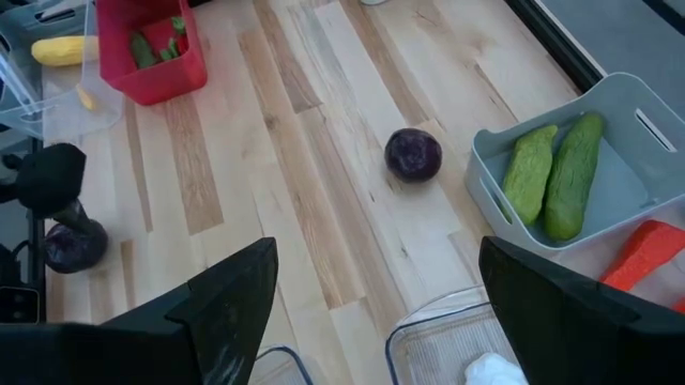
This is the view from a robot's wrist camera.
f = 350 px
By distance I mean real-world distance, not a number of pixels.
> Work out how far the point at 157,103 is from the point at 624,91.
Approximately 59.9 centimetres
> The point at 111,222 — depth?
Approximately 44.7 centimetres
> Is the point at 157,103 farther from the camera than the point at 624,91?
Yes
